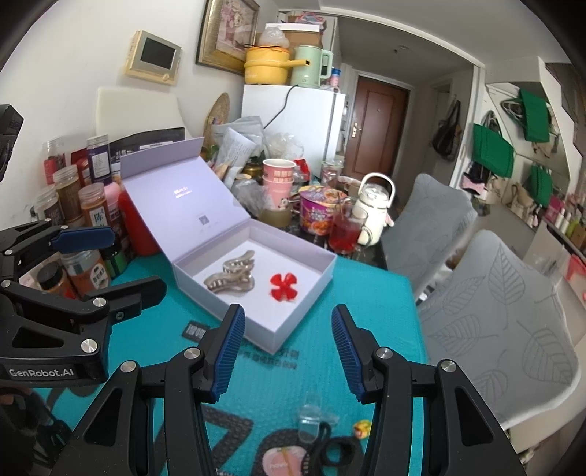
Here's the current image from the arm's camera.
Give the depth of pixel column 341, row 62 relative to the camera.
Roughly 2569 millimeters from the viewpoint.

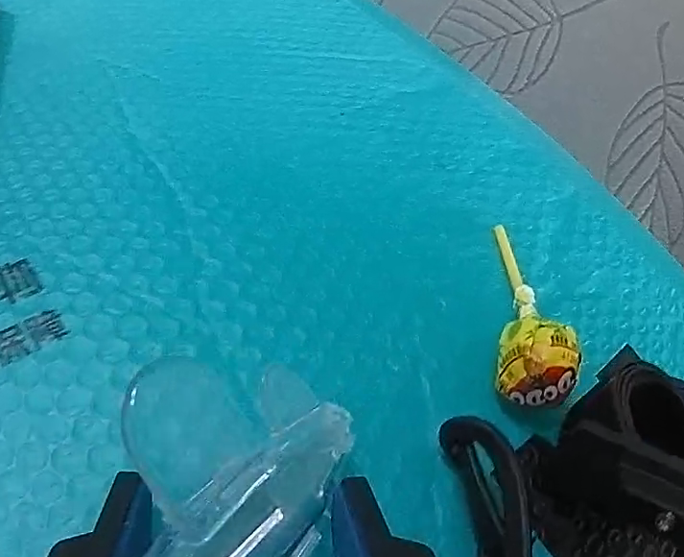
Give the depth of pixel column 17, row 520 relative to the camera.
Roughly 108 millimeters from the viewpoint.

